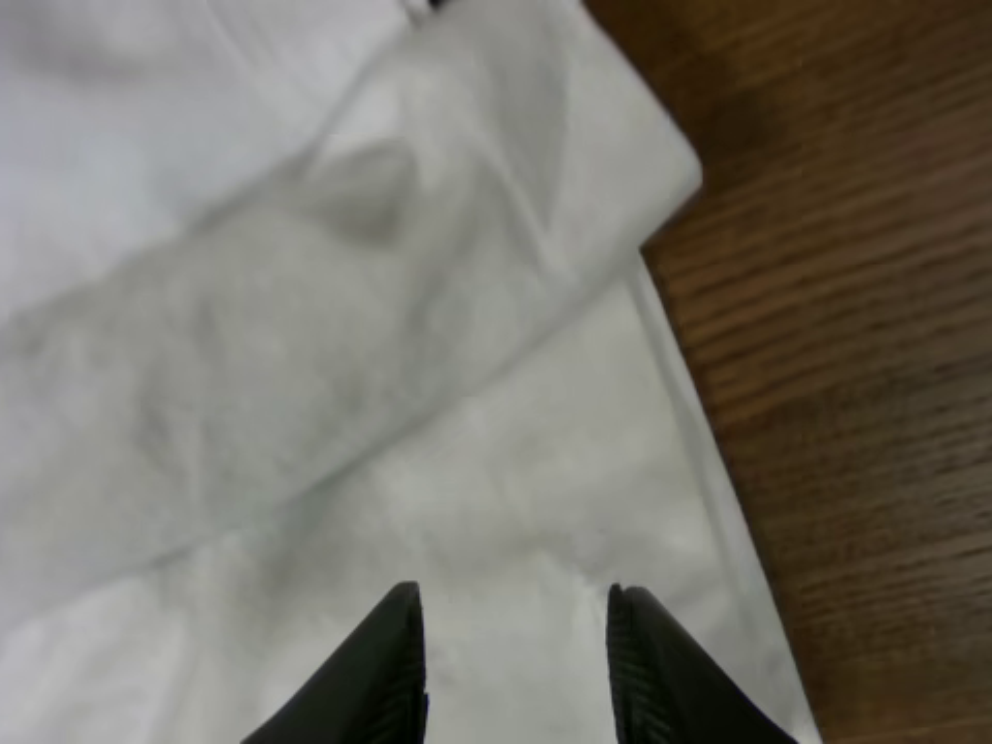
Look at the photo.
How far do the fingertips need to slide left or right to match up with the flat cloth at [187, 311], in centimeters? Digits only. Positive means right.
-6.6

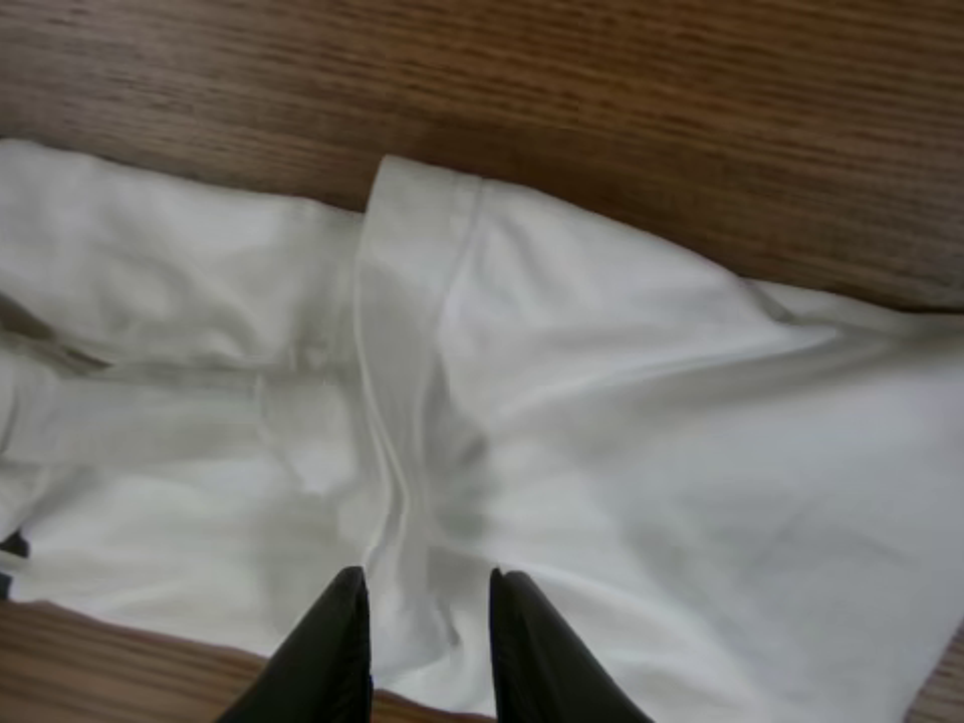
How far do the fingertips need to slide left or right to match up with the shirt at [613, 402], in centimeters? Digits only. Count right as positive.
+4.5

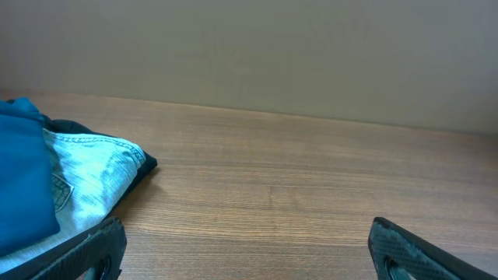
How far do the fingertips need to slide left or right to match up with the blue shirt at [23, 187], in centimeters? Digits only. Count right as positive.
-19.7

